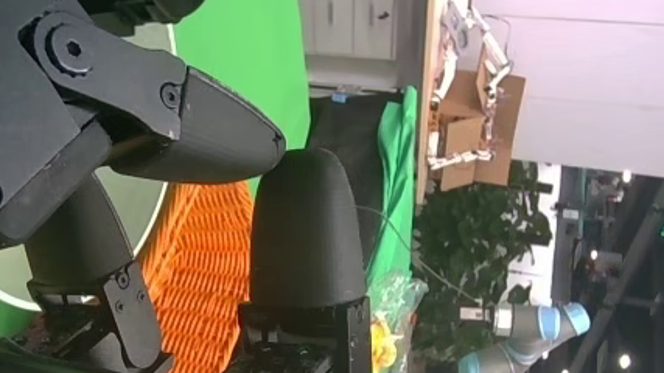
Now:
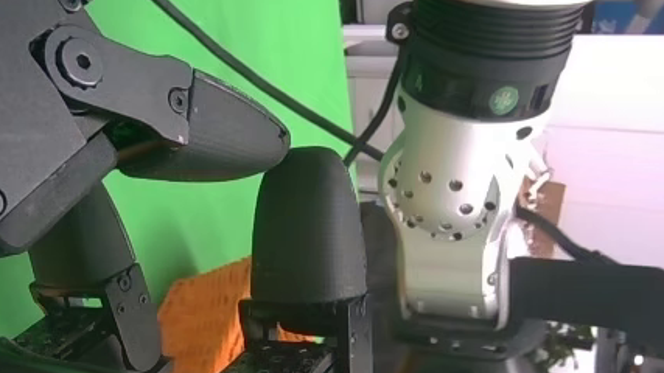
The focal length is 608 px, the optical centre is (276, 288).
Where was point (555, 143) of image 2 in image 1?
[517, 35]
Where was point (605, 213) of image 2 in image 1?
[563, 108]
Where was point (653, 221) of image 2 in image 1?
[610, 115]
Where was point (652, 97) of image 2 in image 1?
out of view
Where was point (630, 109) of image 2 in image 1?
out of view
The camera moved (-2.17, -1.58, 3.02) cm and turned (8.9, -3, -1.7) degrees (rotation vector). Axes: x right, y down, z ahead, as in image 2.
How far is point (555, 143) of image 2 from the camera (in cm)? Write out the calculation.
In image 1: (517, 35)
Lens distortion: small
Without the rotation = (517, 35) rotated by (-8.9, 3, 1.7) degrees = (547, 143)
Shift in x = 547 - 555 = -8 px, too small to triangulate
Depth by eye ≈ 247.1 cm
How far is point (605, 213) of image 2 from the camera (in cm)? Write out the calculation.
In image 1: (563, 108)
Lens distortion: small
Without the rotation = (563, 108) rotated by (-8.9, 3, 1.7) degrees = (597, 213)
Shift in x = 597 - 605 = -8 px, too small to triangulate
Depth by eye ≈ 260.4 cm
